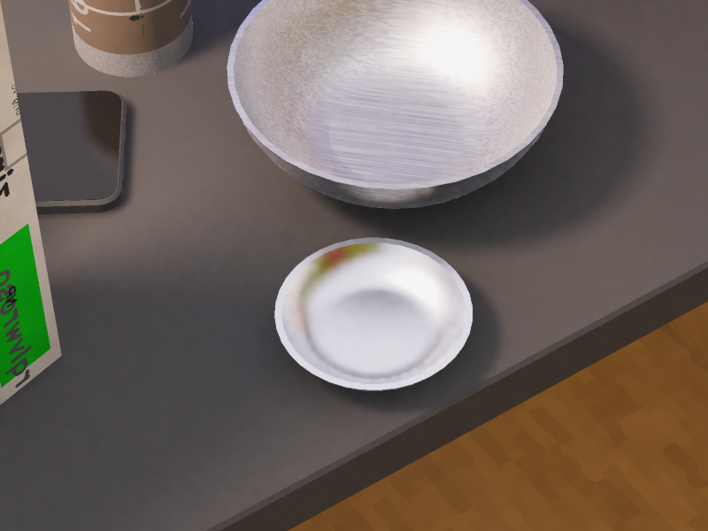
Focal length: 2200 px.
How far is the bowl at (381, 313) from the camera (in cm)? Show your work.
Physical size ≈ 8.4 cm
Edge pixels: (275, 309), (472, 318)
Apparent size = √((472 − 275)² + (318 − 309)²) = 197 px
Distance = focal length × physical size / apparent size = 2200 × 8.4 / 197 = 93.8 cm
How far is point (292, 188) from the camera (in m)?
1.01
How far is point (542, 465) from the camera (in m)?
1.72
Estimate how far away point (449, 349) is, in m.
0.94
